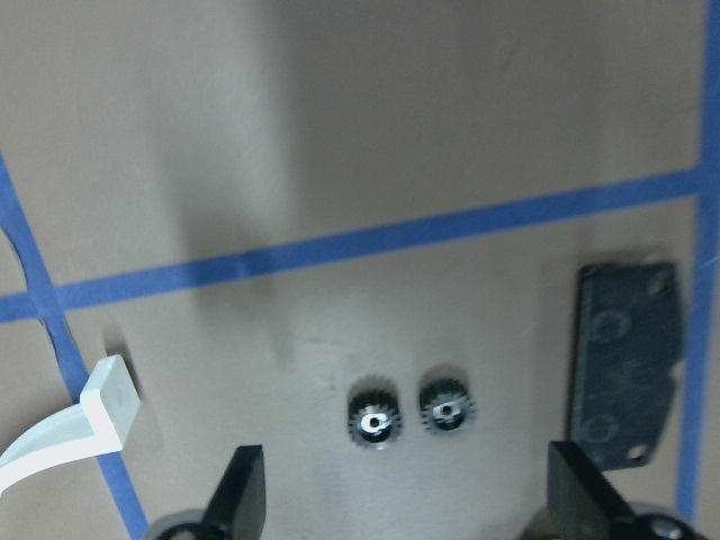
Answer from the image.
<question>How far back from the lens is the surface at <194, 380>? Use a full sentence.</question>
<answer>The estimated depth of the surface at <194, 380> from the camera is 20 cm.</answer>
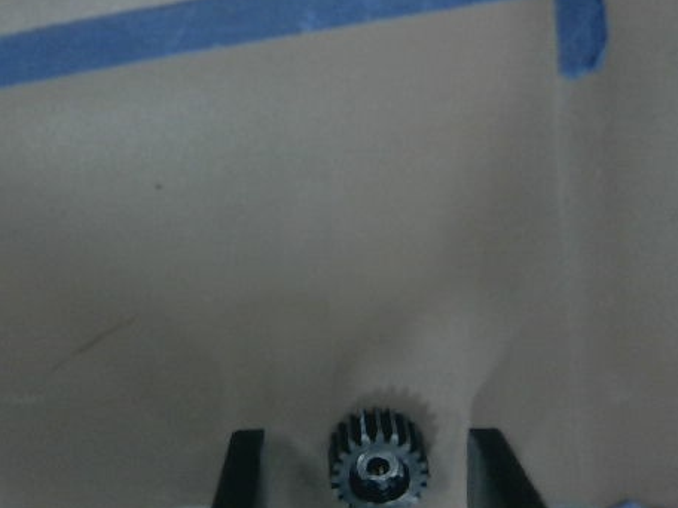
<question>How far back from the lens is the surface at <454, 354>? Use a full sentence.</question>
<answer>The estimated depth of the surface at <454, 354> from the camera is 16 cm.</answer>
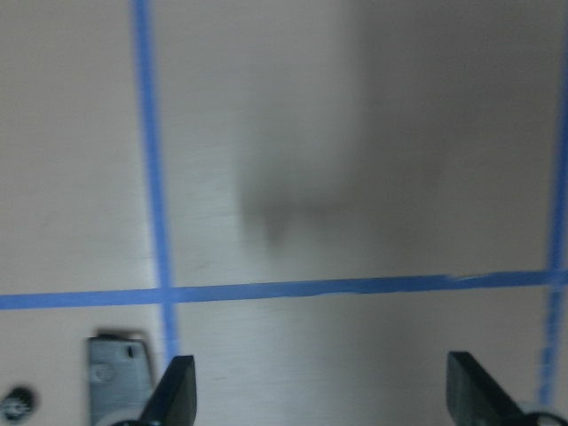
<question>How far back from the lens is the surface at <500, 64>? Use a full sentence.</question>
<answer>The estimated depth of the surface at <500, 64> from the camera is 23 cm.</answer>
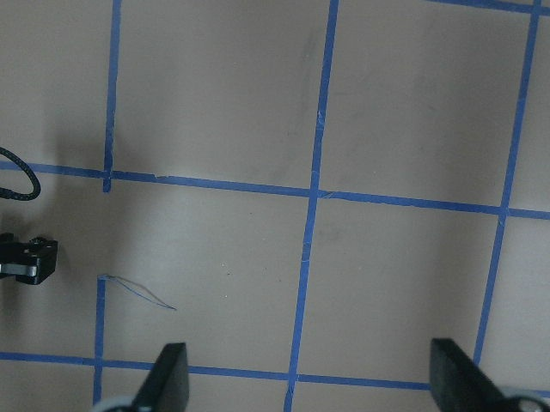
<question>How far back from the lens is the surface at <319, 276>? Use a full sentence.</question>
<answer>The estimated depth of the surface at <319, 276> from the camera is 50 cm.</answer>
